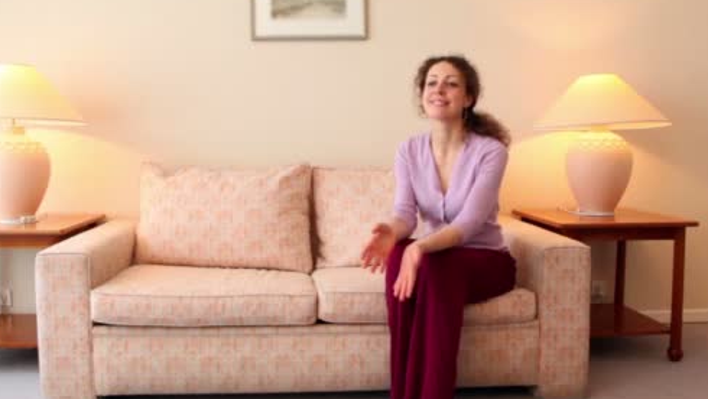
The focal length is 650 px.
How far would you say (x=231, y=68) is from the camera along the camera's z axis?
9.75 feet

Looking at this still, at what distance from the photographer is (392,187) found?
2.77 metres

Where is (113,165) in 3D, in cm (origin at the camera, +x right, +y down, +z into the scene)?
(-110, -16, 297)

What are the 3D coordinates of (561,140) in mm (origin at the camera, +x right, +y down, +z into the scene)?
(989, -279, 3154)

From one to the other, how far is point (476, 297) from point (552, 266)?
0.99 ft

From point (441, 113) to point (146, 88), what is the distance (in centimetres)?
144

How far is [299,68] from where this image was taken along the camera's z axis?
2999 millimetres

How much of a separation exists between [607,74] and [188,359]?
7.06 ft

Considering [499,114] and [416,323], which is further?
[499,114]

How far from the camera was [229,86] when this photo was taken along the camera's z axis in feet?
9.77

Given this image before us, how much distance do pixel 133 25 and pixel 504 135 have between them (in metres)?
1.73

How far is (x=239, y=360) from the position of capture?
216cm

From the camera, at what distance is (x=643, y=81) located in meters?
3.16

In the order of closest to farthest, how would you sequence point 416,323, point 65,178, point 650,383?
1. point 416,323
2. point 650,383
3. point 65,178

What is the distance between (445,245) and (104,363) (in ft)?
3.85

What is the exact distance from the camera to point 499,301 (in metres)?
2.20

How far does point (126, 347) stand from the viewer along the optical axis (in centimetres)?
213

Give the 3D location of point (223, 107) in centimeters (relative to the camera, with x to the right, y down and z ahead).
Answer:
(-60, -42, 298)

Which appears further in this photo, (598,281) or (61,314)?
(598,281)

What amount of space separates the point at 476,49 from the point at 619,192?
904 millimetres

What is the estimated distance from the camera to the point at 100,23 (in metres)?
2.91

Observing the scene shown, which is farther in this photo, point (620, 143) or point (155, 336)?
point (620, 143)

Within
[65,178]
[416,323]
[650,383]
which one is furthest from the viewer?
[65,178]
